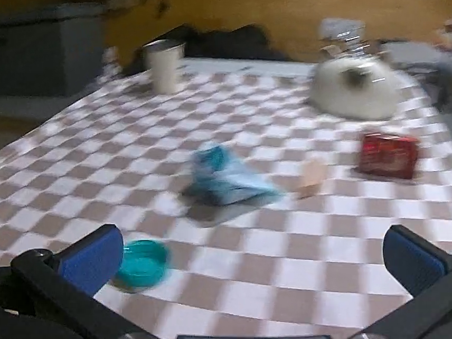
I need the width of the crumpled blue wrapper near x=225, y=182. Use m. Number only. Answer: 0.052
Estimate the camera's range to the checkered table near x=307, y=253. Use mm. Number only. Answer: 361
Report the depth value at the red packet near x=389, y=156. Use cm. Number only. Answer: 48.6
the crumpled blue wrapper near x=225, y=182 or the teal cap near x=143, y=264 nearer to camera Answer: teal cap
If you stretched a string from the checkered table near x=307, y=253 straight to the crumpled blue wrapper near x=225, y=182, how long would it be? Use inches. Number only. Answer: 4.4
